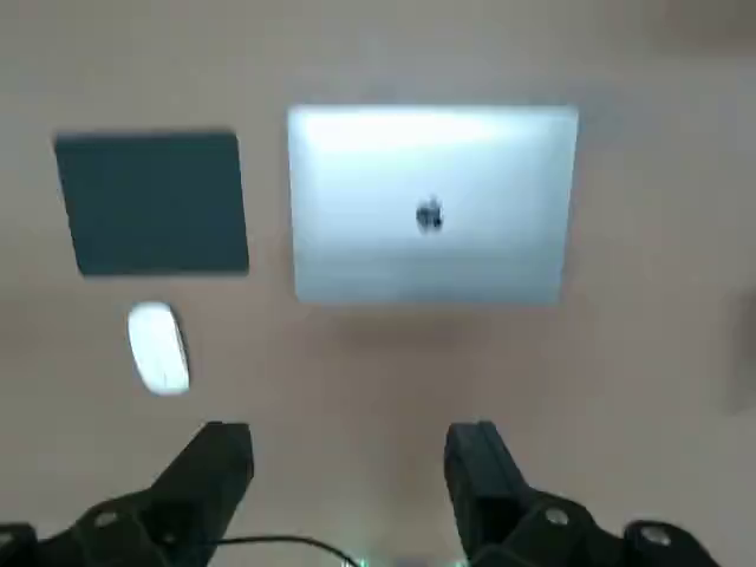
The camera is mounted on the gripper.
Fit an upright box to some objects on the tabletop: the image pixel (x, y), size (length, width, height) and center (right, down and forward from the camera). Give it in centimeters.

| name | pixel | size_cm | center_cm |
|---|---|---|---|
| white computer mouse | [155, 336] | [12.0, 6.2, 1.9] | [-26.3, 8.0, 55.5] |

